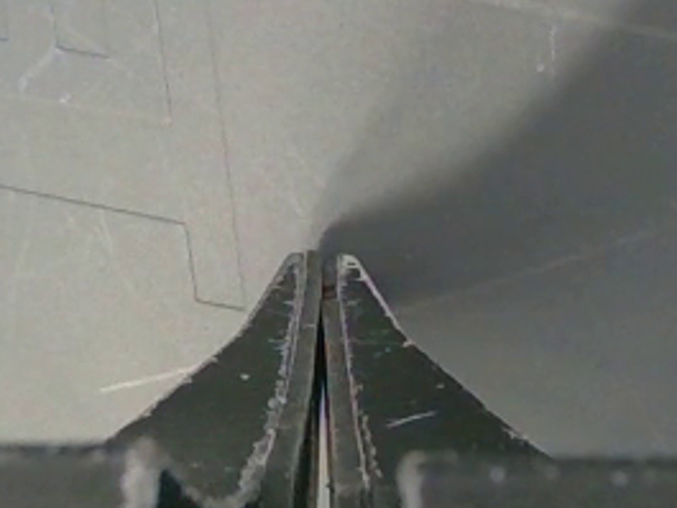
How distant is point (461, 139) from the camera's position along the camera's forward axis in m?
0.142

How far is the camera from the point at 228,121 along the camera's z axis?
15.6 cm

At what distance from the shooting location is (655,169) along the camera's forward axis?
0.134 m

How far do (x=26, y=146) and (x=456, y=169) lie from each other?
0.077 meters

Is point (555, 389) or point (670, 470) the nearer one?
point (670, 470)

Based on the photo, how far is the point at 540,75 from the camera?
13.5 centimetres

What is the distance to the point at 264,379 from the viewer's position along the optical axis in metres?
0.097

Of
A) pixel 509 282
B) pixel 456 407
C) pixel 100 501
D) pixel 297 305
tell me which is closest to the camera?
pixel 100 501

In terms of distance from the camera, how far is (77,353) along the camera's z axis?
7.15 inches

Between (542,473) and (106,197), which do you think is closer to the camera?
(542,473)

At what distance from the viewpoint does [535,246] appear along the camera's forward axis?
0.470 feet

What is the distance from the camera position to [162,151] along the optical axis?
162mm

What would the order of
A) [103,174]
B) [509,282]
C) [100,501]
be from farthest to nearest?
[103,174], [509,282], [100,501]

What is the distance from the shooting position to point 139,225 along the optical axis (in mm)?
168

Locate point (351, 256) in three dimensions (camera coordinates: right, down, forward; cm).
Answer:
(0.2, 0.0, 14.3)

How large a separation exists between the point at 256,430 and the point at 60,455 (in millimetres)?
50

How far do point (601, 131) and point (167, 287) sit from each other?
77 mm

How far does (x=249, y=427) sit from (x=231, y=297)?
8.2 centimetres

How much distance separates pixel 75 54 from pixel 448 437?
0.349 ft

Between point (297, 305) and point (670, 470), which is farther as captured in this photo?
point (297, 305)

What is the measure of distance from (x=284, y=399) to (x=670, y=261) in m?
0.068

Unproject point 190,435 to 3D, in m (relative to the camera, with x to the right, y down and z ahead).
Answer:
(-0.012, 0.015, 0.083)

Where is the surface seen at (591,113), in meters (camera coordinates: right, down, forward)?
(0.034, -0.019, 0.134)
